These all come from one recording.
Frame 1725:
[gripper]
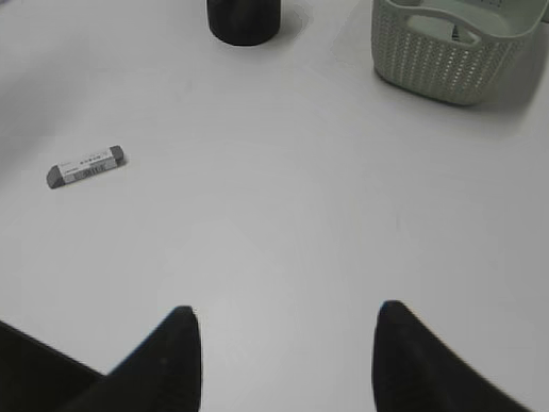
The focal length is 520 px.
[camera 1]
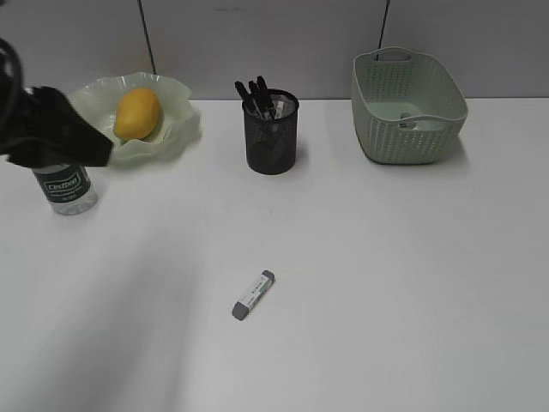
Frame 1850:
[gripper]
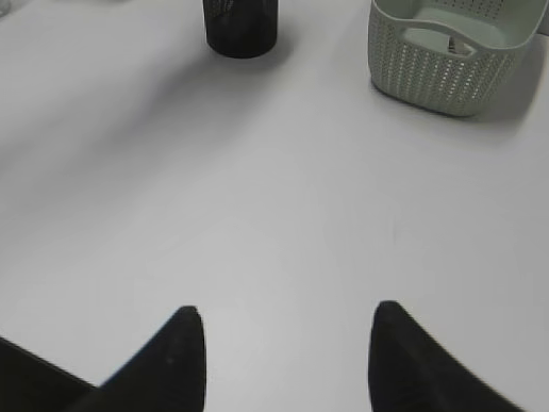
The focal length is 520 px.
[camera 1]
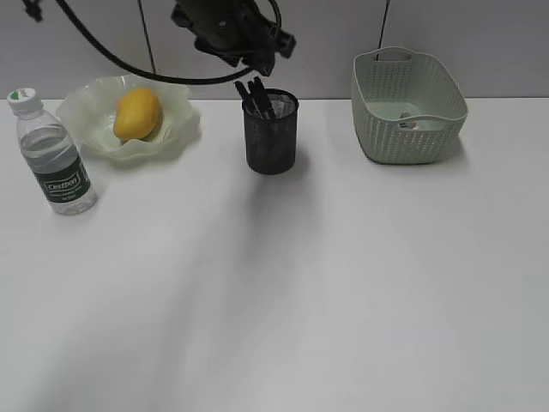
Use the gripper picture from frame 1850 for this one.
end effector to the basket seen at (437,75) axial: 0.392 m
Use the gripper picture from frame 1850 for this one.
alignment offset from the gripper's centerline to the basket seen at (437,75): Right: 0.141 m / up: 0.008 m
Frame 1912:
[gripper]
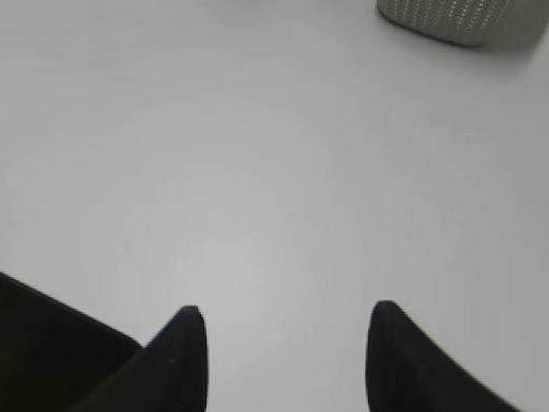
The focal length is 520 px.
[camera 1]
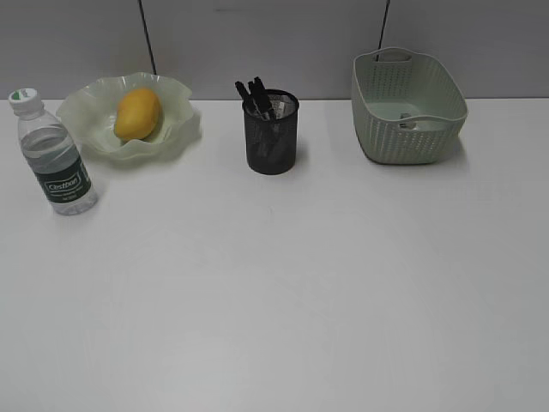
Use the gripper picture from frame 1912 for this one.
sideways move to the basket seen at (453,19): Right: 0.152 m
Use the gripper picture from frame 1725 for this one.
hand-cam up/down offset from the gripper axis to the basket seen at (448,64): Up: 0.018 m
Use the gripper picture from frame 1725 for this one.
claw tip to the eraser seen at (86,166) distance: 0.371 m
